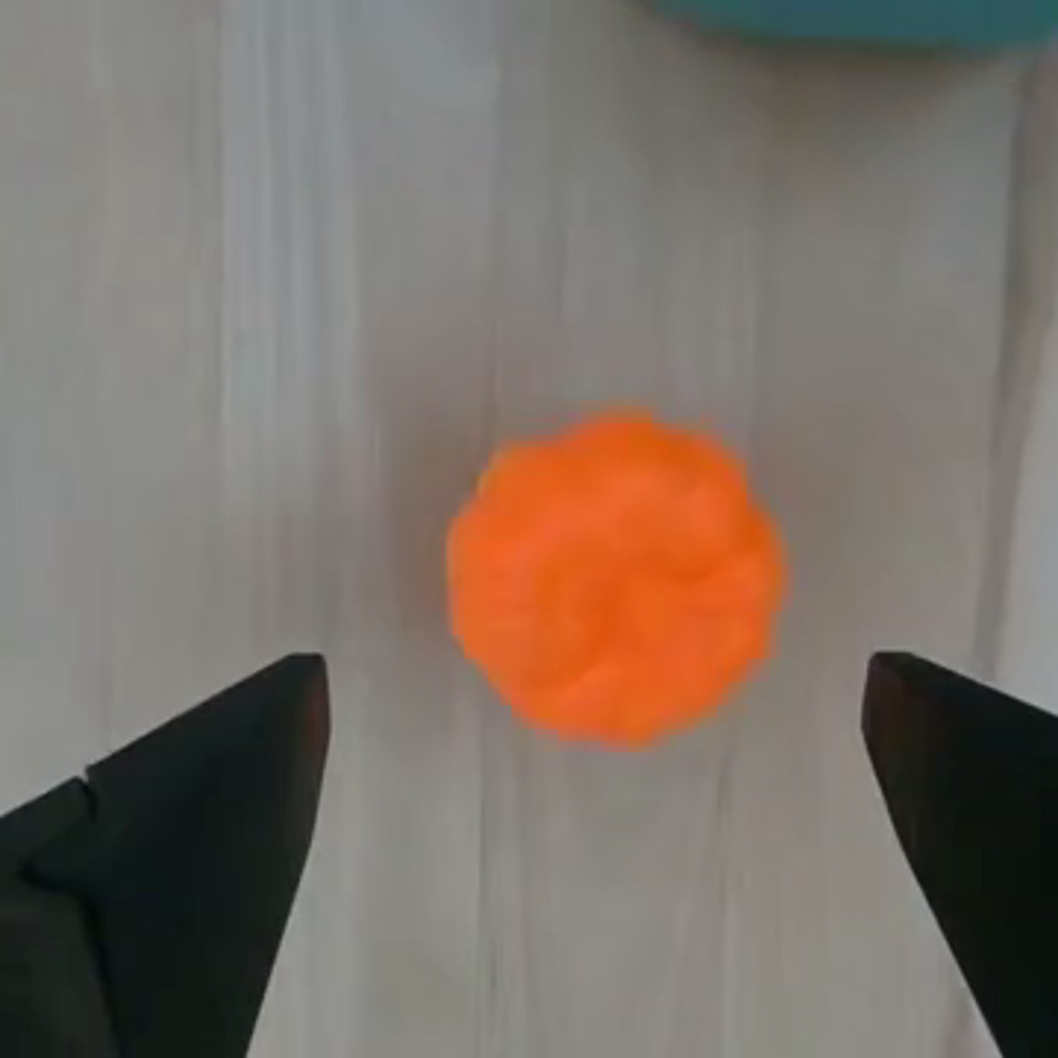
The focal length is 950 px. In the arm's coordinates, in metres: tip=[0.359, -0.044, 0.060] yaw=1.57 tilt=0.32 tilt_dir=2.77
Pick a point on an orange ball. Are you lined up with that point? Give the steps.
Orange ball: pixel (612, 542)
Going straight down, the gripper lands at: (569, 661)
Error right in the picture ≈ 0.006 m
Error up in the picture ≈ 0.017 m
Picture right, in the arm's axes = (cos(yaw), sin(yaw)) = (cos(1.57), sin(1.57)) = (0.001, 1.000)
Picture up, in the arm's axes = (-sin(yaw), cos(yaw)) = (-1.000, 0.001)
Move = error right × picture right + error up × picture up = 0.006 × (0.001, 1.000) + 0.017 × (-1.000, 0.001) = (-0.017, 0.006) m
New position = tip + move = (0.359, -0.044) + (-0.017, 0.006) = (0.342, -0.038) m
Length of the move = √((-0.017)² + 0.006²) = 0.018 m
Lined up (within 0.02 m)? 0.018 < 0.02, so yes
